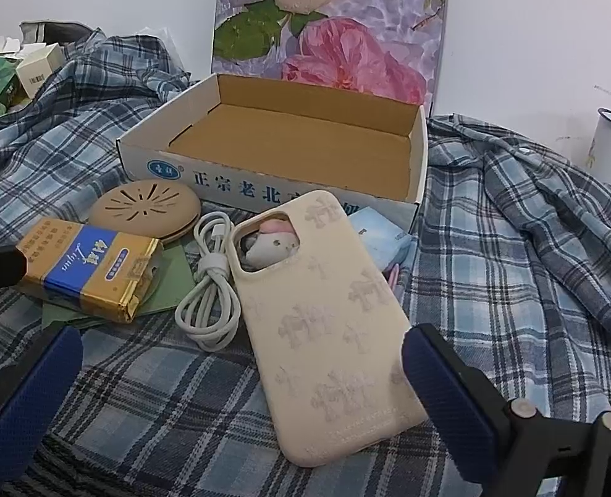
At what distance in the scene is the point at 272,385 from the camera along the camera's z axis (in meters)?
0.163

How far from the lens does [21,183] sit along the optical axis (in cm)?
26.3

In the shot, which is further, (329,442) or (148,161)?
(148,161)

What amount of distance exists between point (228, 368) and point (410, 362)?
0.313 ft

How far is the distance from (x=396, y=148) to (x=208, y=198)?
185 mm

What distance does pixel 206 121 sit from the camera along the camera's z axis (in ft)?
1.204

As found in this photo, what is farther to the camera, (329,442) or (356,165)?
(356,165)

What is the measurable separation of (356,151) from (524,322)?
0.691 feet

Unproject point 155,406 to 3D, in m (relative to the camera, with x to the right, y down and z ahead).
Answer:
(-0.068, 0.077, 0.160)

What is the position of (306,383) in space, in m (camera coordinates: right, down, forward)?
(0.002, 0.059, 0.159)

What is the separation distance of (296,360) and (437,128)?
0.966 feet

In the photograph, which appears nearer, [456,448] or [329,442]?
[456,448]

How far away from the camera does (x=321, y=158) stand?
1.068 ft

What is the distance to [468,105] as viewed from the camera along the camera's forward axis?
42.3 cm

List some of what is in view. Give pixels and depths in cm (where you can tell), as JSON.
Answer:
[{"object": "open cardboard box", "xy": [291, 149], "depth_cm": 33.3}, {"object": "coiled white cable", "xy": [210, 291]}, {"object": "round tan vented disc", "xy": [146, 208], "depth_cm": 23.7}, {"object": "gold-and-blue packet", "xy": [90, 266], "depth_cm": 18.4}, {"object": "cream phone case", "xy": [328, 328], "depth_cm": 16.8}]

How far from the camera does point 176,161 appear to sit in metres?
0.257

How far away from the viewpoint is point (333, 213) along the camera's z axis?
0.633 ft

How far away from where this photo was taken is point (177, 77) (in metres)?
0.445
